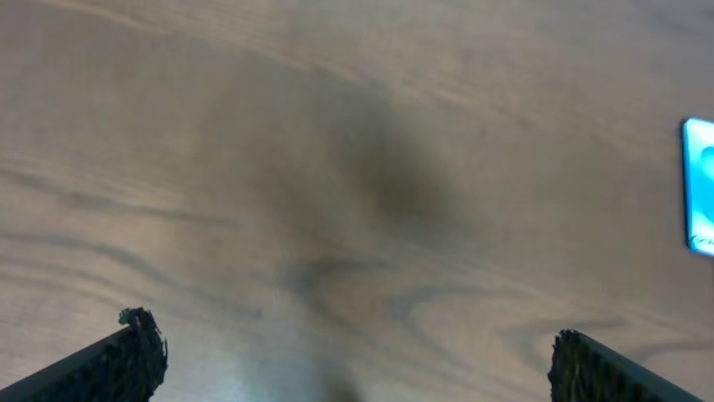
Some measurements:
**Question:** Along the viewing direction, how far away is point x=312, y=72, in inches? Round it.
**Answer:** 17 inches

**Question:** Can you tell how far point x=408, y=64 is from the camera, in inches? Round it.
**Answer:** 18 inches

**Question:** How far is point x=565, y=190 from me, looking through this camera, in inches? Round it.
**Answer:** 16 inches

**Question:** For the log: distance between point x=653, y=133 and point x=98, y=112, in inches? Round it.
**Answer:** 23 inches

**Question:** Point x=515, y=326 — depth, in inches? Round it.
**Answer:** 14 inches

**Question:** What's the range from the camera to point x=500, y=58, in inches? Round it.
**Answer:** 18 inches

